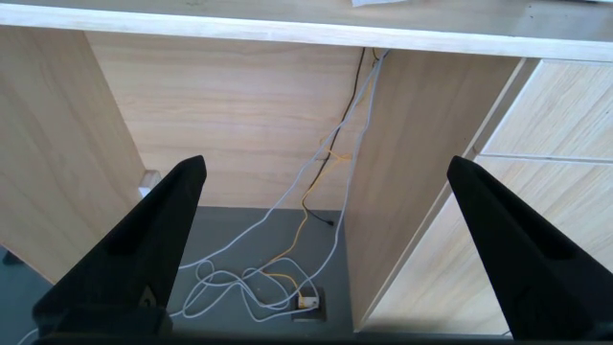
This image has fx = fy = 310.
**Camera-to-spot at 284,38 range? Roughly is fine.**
27 cm

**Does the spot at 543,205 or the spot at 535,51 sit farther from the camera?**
the spot at 543,205

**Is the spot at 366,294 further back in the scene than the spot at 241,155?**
no

